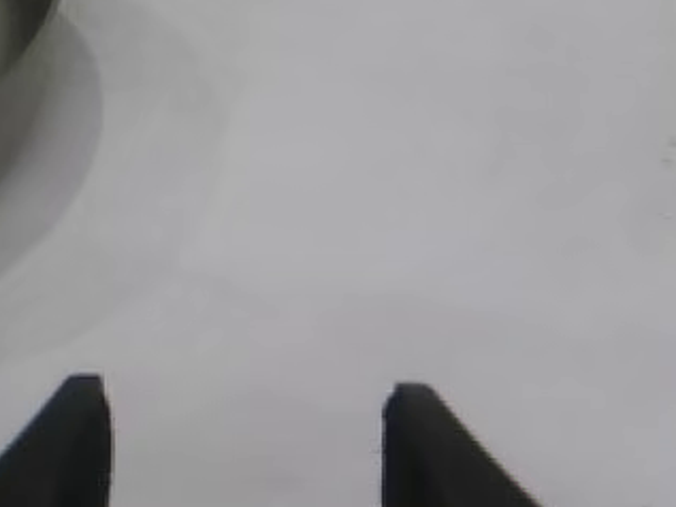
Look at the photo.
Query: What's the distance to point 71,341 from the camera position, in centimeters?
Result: Approximately 38.7 centimeters
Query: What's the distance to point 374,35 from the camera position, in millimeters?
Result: Approximately 481 millimeters
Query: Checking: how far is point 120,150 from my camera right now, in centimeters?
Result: Approximately 44.0 centimeters
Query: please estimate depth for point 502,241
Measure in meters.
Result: Approximately 0.417 meters
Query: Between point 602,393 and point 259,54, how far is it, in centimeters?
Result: Approximately 20.3 centimeters
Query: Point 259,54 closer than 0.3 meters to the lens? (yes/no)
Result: No
